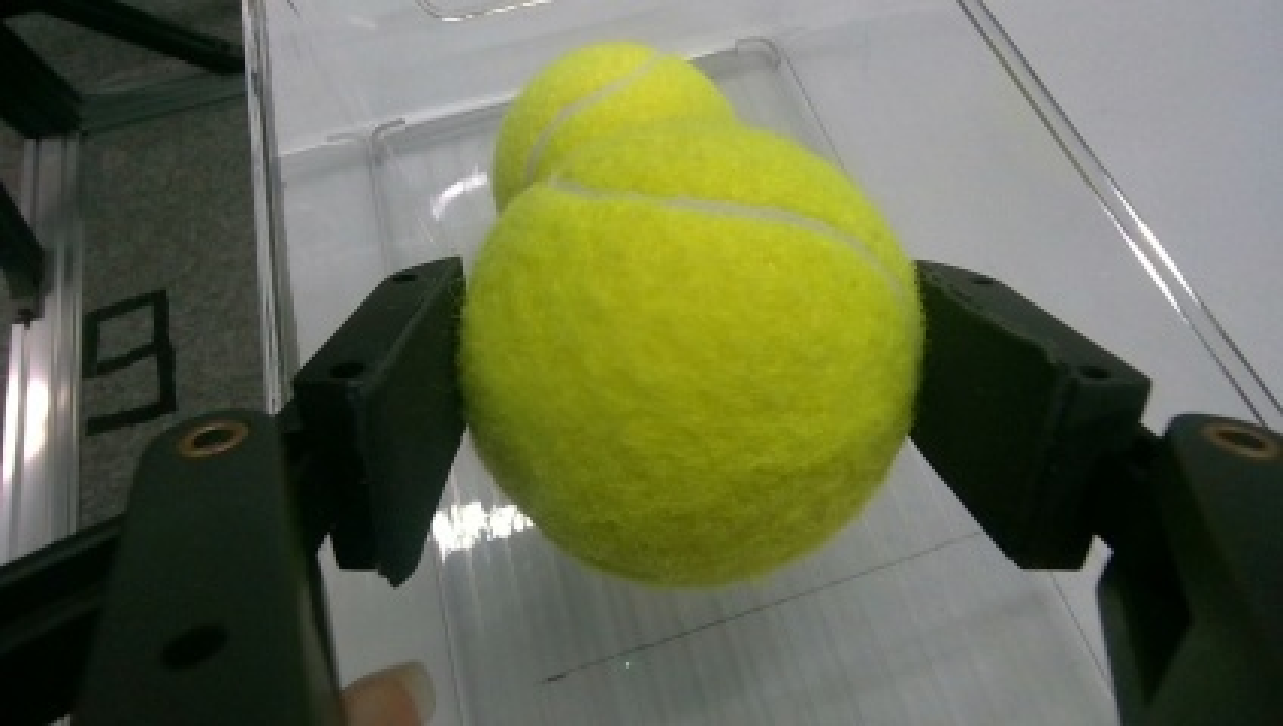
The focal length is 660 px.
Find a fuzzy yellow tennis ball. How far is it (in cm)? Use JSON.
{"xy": [688, 355], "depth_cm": 8.0}
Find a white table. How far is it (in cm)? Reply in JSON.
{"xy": [1151, 104], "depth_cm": 22.7}
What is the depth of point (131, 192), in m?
1.054
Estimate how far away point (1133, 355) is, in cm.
19.0
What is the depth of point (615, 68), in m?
0.154
